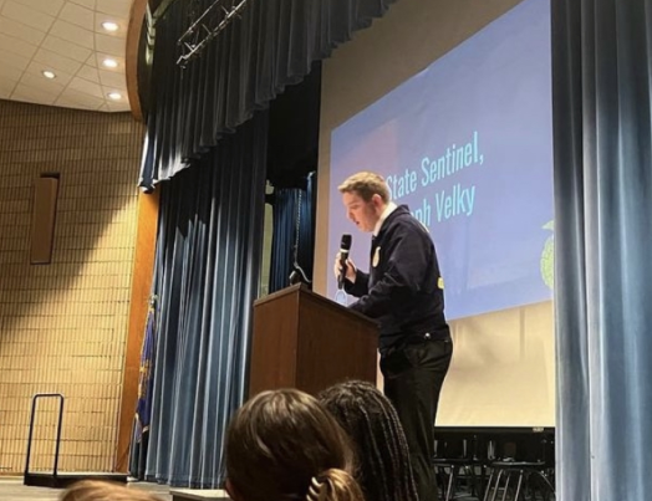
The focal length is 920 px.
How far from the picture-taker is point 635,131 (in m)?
3.91

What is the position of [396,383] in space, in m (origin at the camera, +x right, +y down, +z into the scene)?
(0.21, 0.39, 2.72)

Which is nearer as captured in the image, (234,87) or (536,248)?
(536,248)

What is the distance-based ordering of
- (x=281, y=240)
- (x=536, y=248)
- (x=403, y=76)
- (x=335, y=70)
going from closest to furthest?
(x=536, y=248) → (x=403, y=76) → (x=335, y=70) → (x=281, y=240)

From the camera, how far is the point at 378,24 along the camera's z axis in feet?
22.4

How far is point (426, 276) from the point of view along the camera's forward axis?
108 inches

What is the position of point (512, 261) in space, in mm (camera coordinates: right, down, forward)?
(991, 60, 4847)

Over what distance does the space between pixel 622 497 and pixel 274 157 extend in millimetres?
5856

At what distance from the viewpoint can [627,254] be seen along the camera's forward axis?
149 inches

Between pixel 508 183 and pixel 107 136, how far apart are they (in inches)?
243

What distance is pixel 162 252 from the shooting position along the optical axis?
9.55 m

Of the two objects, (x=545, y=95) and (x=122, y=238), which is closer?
(x=545, y=95)

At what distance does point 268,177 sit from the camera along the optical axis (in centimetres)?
917

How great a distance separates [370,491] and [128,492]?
2.05ft

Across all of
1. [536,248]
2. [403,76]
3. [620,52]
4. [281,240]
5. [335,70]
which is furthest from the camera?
[281,240]

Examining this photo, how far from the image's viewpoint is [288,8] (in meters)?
6.21

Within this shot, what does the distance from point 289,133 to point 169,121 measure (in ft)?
3.55

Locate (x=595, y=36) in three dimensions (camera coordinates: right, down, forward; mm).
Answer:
(1234, -983, 4113)

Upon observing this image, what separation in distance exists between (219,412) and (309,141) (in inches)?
100

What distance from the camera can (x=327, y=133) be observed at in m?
7.45

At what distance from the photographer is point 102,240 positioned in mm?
9870

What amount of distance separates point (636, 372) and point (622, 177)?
84cm
